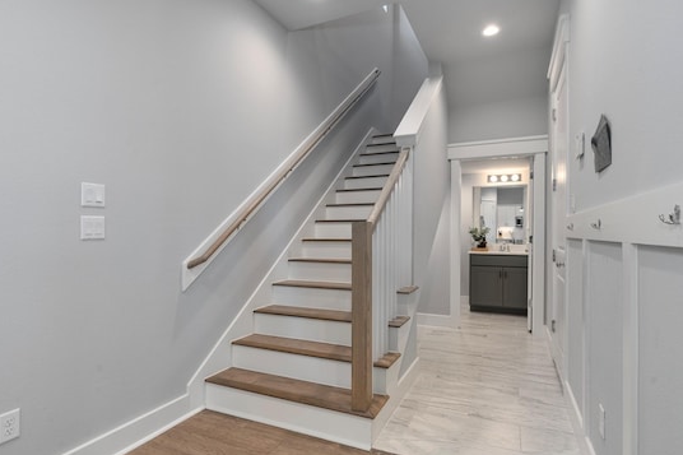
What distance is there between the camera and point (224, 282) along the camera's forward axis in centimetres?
255

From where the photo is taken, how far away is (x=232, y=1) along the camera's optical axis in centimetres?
267

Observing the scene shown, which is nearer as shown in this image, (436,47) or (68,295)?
(68,295)

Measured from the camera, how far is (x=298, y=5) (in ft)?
9.65

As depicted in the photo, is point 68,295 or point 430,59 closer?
point 68,295

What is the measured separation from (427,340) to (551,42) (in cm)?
299

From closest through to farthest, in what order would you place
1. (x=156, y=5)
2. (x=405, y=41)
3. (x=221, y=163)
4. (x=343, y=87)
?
(x=156, y=5), (x=221, y=163), (x=343, y=87), (x=405, y=41)

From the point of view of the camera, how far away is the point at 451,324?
4.23 metres

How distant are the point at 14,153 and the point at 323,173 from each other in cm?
269

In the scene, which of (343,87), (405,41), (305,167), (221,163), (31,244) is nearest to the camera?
(31,244)

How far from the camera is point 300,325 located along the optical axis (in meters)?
2.60

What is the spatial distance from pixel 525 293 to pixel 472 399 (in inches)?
113

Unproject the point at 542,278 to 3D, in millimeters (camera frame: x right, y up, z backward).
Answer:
(2130, -546, -3990)

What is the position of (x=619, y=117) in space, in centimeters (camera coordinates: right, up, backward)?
(97, 38, -133)

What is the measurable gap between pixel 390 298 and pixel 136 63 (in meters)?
1.96

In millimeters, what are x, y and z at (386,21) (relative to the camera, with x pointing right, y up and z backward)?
(618, 2821, -5264)

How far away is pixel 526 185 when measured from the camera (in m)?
5.45

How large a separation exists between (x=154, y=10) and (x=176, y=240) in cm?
126

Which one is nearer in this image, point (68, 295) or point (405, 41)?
point (68, 295)

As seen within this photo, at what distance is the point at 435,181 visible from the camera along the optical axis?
3.50 m

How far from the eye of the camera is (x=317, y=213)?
12.5 ft

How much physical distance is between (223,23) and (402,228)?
185 cm

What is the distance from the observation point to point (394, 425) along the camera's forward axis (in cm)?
210
